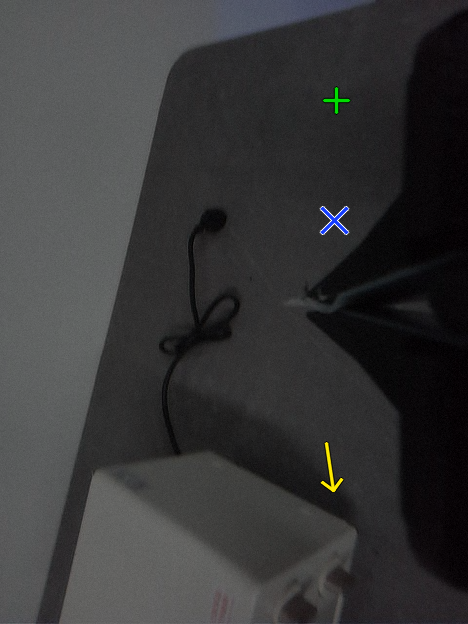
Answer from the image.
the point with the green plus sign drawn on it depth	56 cm.
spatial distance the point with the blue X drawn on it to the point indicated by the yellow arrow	31 cm.
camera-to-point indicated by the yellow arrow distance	48 cm.
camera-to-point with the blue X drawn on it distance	53 cm.
